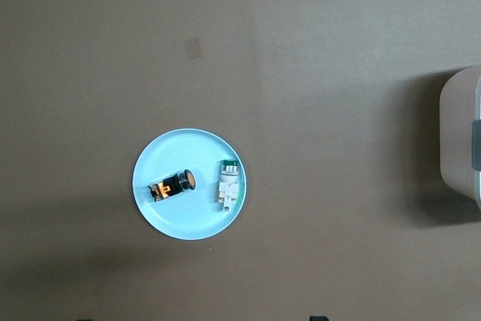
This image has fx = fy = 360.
**Question:** I'm wondering whether the light blue plate is less wide than 81 millimetres. True or false?
**Answer:** false

